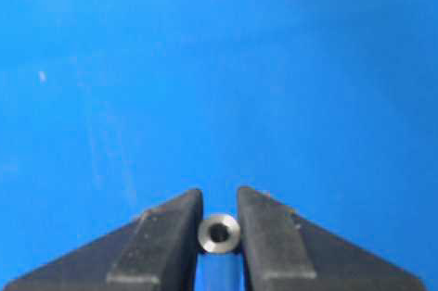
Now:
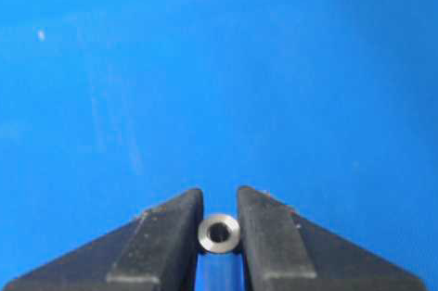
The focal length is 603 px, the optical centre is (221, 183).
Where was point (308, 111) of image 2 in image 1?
[293, 147]
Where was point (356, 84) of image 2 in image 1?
[339, 121]
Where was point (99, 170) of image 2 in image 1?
[97, 205]
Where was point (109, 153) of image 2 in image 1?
[105, 189]
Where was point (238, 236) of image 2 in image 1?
moved
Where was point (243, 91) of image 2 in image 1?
[232, 128]
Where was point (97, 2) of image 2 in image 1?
[96, 44]
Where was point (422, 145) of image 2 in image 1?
[400, 178]
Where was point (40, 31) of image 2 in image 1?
[41, 72]
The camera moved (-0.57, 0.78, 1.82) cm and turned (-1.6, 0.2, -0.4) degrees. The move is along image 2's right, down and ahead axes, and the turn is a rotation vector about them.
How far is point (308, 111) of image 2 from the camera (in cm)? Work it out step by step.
Same point in image 1: (293, 147)
Lens distortion: small
Corrected for the turn = (293, 147) rotated by (1.6, -0.2, 0.4) degrees = (291, 131)
Shift in y = 131 − 111 = 20 px
Pixels from centre = 131 − 183 = -52 px
Depth = (focal length × move down − pixels from centre × move ahead) / shift = (603 × 0.78 − (-52) × 1.82) / 20 = (470.34 − (-94.64)) / 20 = 564.98 / 20 = 28.2 cm
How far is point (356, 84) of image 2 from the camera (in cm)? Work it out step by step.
Same point in image 1: (339, 121)
Lens distortion: small
Corrected for the turn = (339, 121) rotated by (1.6, -0.2, 0.4) degrees = (338, 105)
Shift in y = 105 − 84 = 21 px
Pixels from centre = 105 − 183 = -78 px
Depth = (focal length × move down − pixels from centre × move ahead) / shift = (603 × 0.78 − (-78) × 1.82) / 21 = (470.34 − (-141.96)) / 21 = 612.3 / 21 = 29.2 cm
